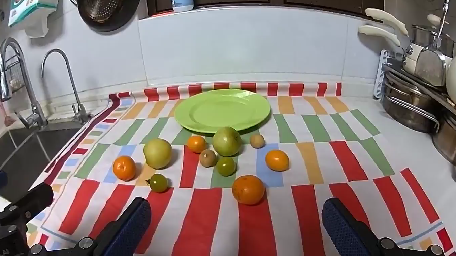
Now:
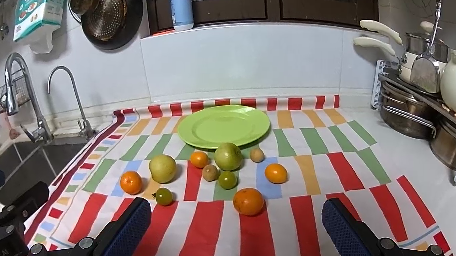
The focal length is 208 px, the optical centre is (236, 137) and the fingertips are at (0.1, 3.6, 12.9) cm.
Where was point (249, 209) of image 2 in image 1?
[249, 197]
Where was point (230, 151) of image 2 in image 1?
[229, 136]
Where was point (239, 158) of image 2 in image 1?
[239, 143]
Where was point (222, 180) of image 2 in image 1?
[220, 166]
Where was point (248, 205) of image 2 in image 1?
[247, 193]
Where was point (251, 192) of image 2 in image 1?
[251, 179]
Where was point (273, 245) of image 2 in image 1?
[274, 237]
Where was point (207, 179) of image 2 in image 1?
[205, 164]
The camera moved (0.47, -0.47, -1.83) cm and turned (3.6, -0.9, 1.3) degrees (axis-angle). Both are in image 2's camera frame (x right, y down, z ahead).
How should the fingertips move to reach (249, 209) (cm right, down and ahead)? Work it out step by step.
In image 1: (249, 197)
Lens distortion: small
With the camera's turn undone = (249, 197) rotated by (-3.6, 0.9, -1.3) degrees = (254, 211)
Disparity in x = 254 - 249 = 5 px, too small to triangulate
Estimated depth: about 26.3 cm
Right of the camera: about 1.7 cm
Down from the camera: about 9.5 cm
From the fingertips = (right, down, depth) - fingertips = (1.7, 9.5, 26.3) - (0.1, 3.6, 12.9) = (1.6, 5.9, 13.4) cm
Would the fingertips close on that exact spot? no
